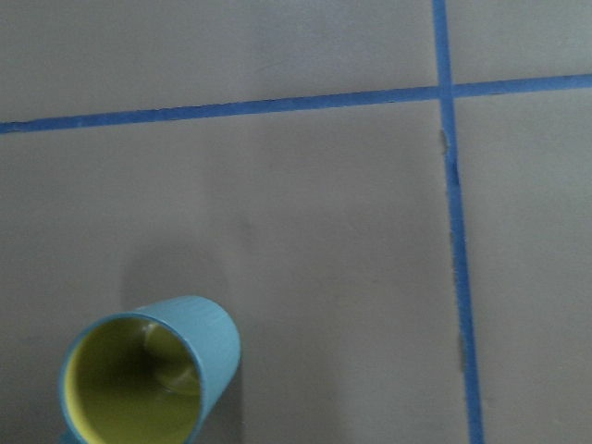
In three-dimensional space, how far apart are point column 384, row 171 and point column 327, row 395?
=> 0.172 metres
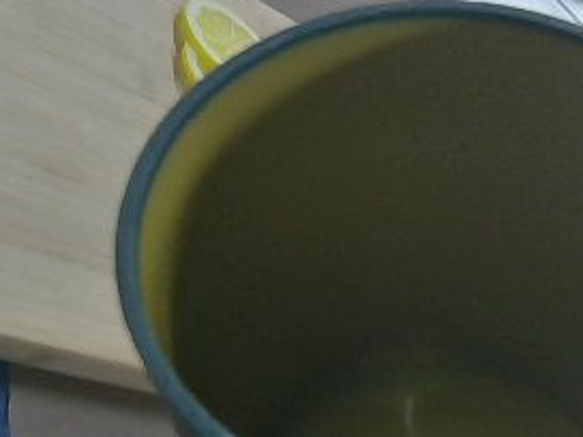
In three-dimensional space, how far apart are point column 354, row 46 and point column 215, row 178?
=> 0.027 metres
